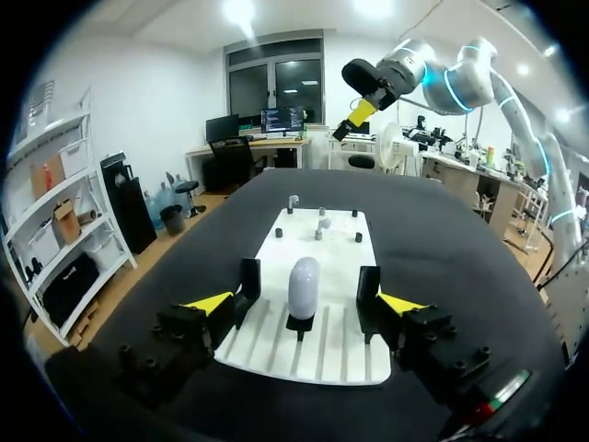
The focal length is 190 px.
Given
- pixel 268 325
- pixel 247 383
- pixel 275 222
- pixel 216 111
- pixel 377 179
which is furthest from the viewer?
pixel 216 111

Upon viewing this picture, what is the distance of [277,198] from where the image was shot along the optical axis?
450 mm

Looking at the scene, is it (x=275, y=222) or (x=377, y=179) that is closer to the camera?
(x=275, y=222)

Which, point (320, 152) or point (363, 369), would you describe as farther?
point (320, 152)

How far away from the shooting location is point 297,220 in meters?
0.341

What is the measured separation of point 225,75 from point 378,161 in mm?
3076

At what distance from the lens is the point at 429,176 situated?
4.727 ft

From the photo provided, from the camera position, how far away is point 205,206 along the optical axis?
221.5 cm

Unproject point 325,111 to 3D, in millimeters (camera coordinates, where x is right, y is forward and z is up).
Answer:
(310, 2383, 1594)

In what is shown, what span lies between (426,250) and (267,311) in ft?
0.813

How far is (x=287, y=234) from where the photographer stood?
0.989 feet

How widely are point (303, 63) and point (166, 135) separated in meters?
2.176

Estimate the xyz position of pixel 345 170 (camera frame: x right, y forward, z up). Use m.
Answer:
(0.152, 0.668, 0.196)

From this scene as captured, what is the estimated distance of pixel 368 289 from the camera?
0.169m

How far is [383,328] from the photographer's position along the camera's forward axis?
80 mm

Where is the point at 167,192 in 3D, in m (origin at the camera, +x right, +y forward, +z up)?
(-1.545, 1.800, 0.369)

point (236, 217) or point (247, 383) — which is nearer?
point (247, 383)

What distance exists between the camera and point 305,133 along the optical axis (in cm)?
232.5

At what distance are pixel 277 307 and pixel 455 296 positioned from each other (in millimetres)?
213

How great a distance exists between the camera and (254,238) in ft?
1.009

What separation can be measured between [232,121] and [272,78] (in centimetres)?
97.7

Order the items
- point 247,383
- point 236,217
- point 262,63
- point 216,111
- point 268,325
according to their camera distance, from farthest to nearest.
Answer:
point 216,111, point 262,63, point 236,217, point 268,325, point 247,383

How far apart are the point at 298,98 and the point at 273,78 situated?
0.550m
